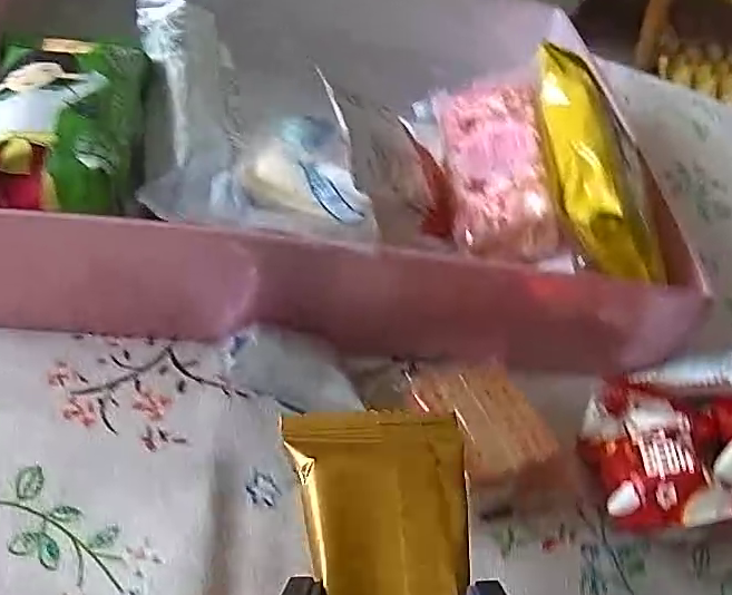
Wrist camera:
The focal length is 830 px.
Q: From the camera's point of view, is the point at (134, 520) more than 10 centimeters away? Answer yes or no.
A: yes
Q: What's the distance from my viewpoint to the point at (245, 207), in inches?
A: Roughly 7.1 inches.
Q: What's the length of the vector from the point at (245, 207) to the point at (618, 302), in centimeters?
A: roughly 9.2 centimeters
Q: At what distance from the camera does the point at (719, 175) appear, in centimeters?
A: Close to 32.4 centimeters.
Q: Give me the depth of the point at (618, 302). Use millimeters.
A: It's about 198 millimeters away.
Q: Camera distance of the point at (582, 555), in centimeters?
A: I'd estimate 17.8 centimeters.
